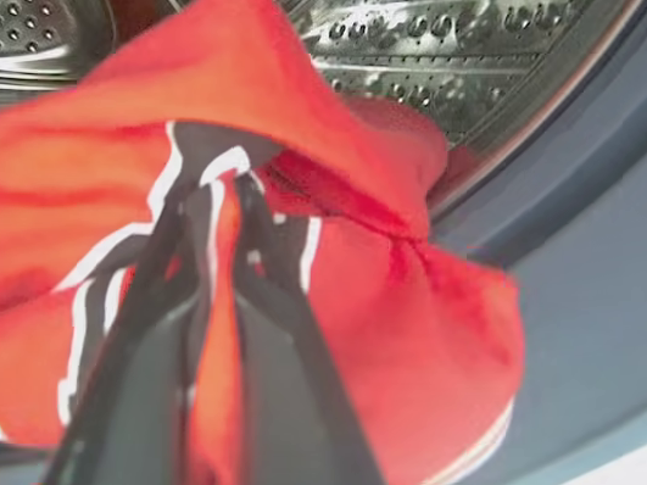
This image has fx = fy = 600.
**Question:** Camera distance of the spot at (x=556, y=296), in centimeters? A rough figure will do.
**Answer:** About 19 centimeters.

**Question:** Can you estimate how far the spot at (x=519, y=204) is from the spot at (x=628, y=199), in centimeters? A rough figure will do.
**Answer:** About 3 centimeters.

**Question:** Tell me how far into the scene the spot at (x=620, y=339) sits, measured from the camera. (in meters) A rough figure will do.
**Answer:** About 0.18 meters.

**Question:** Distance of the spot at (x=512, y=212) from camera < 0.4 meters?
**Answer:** Yes.

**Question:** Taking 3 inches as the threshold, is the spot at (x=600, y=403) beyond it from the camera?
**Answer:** Yes.

